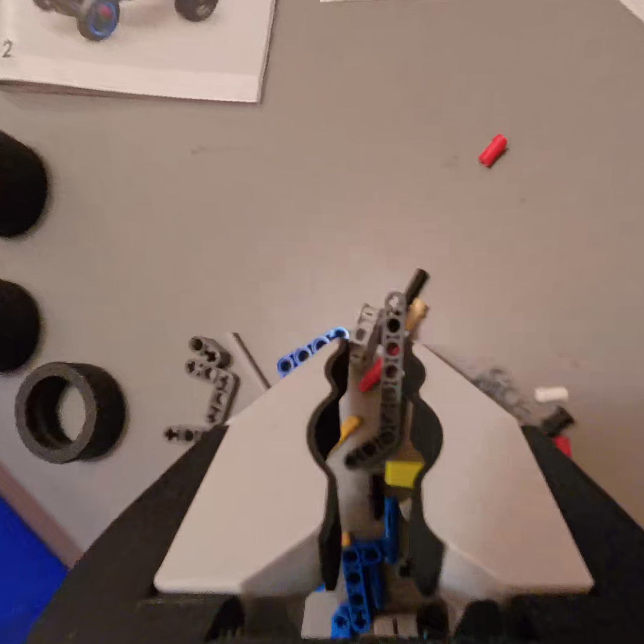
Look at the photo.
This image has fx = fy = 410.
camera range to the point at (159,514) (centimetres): 7
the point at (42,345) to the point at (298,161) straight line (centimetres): 14
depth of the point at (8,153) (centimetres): 21
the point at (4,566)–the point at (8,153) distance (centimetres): 17
